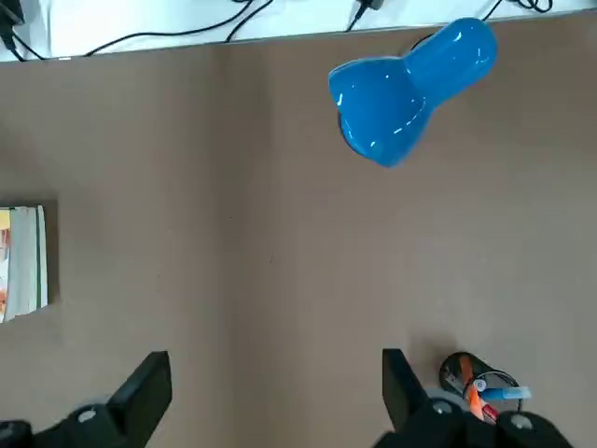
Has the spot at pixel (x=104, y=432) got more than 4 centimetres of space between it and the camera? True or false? True
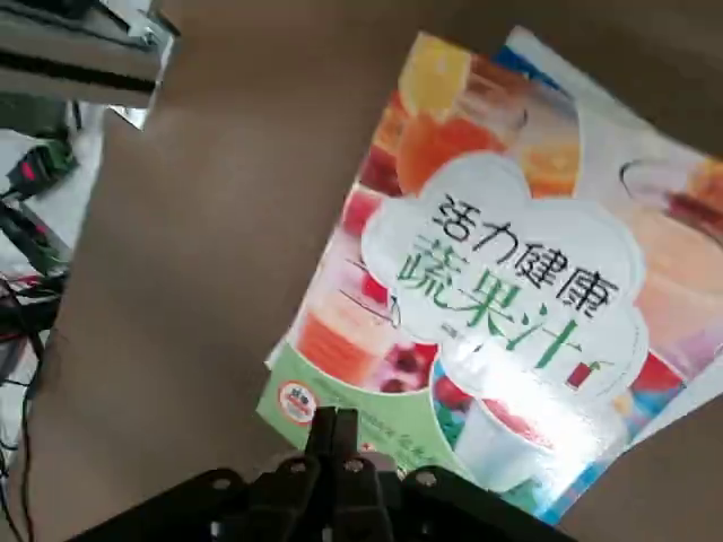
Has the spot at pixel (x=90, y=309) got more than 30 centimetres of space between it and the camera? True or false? True
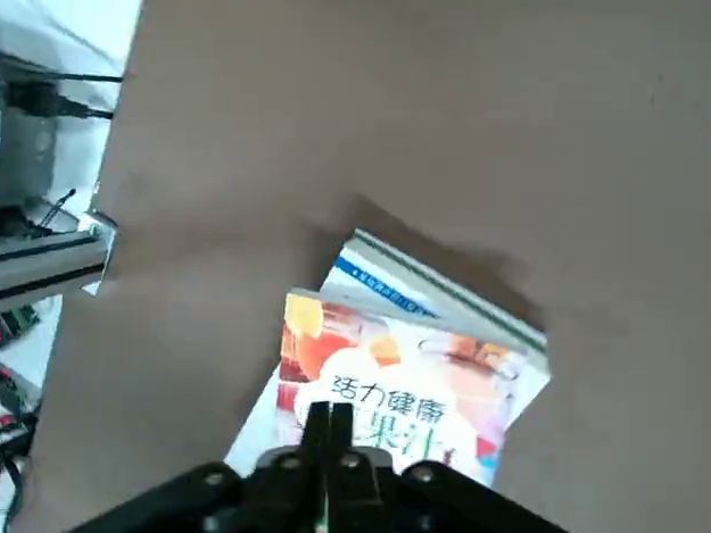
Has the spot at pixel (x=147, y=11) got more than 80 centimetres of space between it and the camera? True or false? False
